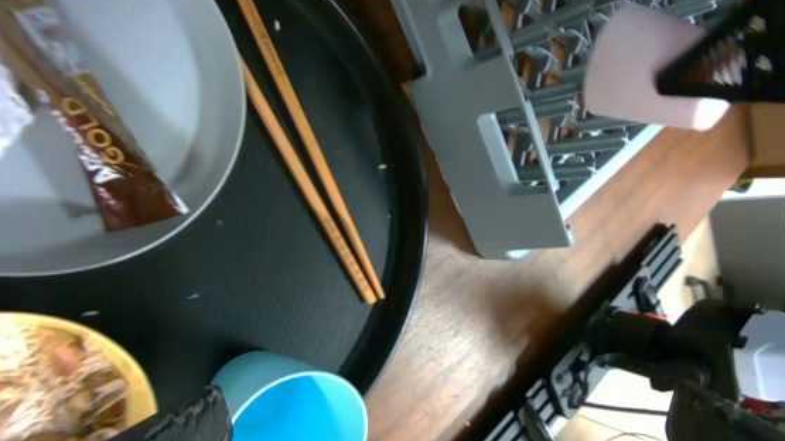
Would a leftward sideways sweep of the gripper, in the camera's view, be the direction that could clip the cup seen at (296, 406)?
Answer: yes
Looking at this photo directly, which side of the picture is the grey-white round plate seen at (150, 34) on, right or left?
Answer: left
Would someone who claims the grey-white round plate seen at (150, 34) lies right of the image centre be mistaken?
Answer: yes
